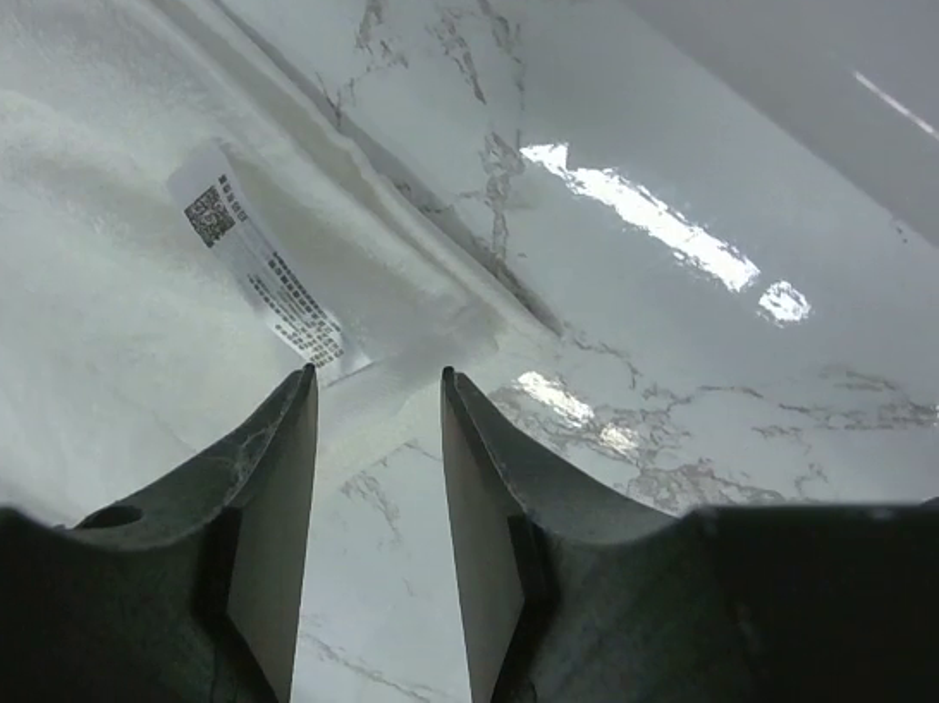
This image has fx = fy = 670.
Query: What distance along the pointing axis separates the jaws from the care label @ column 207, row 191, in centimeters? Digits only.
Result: 8.1
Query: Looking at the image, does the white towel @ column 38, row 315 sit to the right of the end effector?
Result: no
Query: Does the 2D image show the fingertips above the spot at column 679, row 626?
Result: yes
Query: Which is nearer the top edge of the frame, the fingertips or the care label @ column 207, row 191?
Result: the care label @ column 207, row 191
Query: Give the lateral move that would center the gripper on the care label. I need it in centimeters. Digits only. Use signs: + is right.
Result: -5.4
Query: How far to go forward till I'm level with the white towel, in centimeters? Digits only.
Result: 12.0
